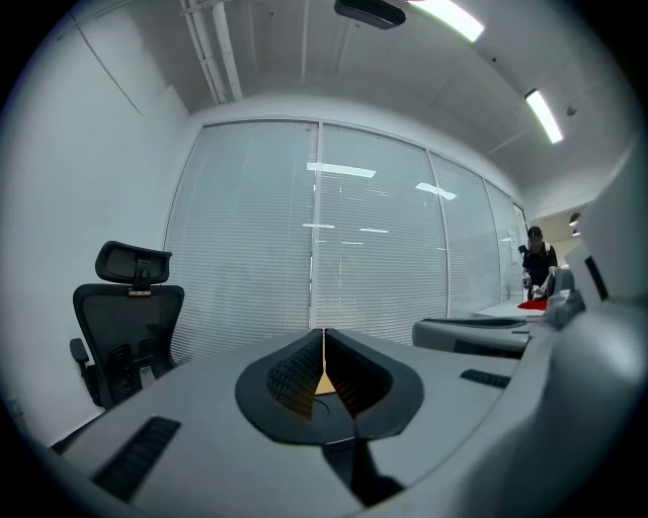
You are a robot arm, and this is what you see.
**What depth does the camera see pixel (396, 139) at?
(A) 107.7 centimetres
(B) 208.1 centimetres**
A

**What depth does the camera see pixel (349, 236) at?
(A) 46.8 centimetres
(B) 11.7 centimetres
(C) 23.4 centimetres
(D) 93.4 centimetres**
D

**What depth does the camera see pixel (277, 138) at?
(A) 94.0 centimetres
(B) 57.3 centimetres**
A

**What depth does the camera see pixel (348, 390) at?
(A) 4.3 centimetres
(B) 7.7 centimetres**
B

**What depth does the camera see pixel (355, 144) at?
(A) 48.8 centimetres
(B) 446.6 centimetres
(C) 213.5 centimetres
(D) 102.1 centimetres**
D

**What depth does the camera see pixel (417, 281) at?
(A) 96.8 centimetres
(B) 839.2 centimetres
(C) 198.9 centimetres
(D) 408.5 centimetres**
A

